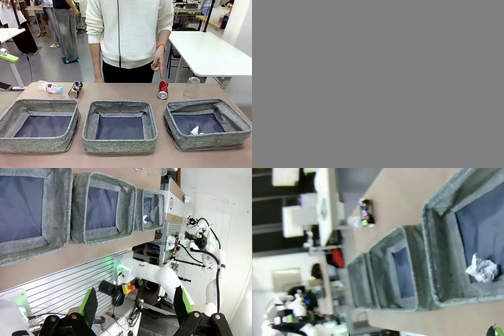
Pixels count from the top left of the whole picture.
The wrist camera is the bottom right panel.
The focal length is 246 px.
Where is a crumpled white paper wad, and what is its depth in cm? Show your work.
Position in the image: (482, 269)
Edge pixels: (470, 264), (496, 276)
Apparent span = √((496 − 470)² + (276 − 264)²) = 29 px
Real span ≈ 5.4 cm
Distance from the camera = focal length × real span ÷ apparent span = 246 × 5.4 ÷ 29 = 45.8 cm
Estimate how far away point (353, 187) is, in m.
4.020
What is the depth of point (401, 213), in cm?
76.6
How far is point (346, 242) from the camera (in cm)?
518.3
